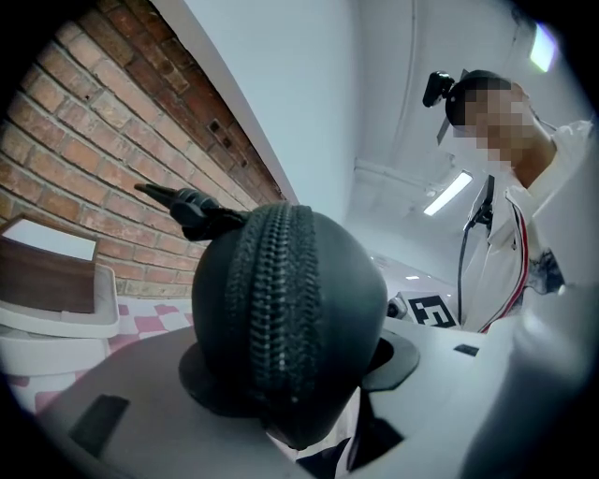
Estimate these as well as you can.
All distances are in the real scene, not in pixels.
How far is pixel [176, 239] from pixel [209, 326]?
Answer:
The distance from pixel [176, 239] to pixel [209, 326] is 19.9 inches.
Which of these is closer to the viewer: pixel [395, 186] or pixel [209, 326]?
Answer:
For pixel [395, 186] versus pixel [209, 326], closer to the camera is pixel [209, 326].
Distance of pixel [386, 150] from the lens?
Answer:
The z-distance from the camera to pixel [386, 150] is 56.1 inches.
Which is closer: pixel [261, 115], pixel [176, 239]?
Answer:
Between pixel [261, 115] and pixel [176, 239], the one that comes first in depth is pixel [261, 115].
